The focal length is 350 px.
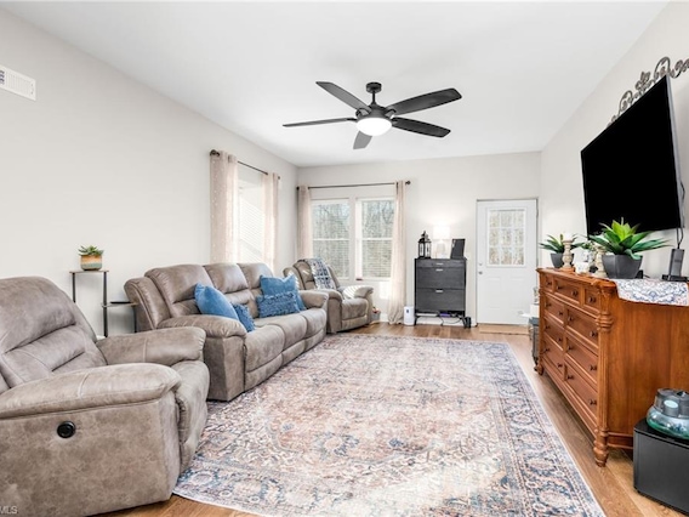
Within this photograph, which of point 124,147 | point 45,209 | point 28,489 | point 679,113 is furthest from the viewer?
point 124,147

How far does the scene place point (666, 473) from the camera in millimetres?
1552

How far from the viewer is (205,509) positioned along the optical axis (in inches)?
63.6

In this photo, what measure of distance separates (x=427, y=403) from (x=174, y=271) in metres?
2.43

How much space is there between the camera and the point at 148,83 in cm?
327

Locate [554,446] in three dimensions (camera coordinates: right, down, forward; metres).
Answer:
(1.26, 1.12, 2.08)

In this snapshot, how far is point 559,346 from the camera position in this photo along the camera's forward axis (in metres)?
2.73

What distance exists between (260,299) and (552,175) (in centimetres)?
409

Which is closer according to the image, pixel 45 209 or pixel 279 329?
pixel 45 209

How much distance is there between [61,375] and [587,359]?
2788 mm

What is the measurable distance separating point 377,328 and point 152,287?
3.38 metres

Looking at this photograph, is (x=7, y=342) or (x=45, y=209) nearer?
(x=7, y=342)

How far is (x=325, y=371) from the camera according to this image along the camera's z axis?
341 cm

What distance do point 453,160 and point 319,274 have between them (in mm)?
2844

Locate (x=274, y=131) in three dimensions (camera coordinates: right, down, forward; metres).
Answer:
(-0.87, -1.60, 4.48)

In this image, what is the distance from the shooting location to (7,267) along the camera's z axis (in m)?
2.30

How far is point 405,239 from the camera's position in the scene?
19.2 ft

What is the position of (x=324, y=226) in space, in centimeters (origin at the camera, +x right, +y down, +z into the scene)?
(-35, -58, 640)

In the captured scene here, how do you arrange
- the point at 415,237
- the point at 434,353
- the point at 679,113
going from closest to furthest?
the point at 679,113 → the point at 434,353 → the point at 415,237

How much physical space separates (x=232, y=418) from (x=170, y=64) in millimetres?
2786

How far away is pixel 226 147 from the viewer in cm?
446

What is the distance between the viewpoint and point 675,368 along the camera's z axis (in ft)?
5.84

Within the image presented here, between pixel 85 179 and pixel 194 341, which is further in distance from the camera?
pixel 85 179
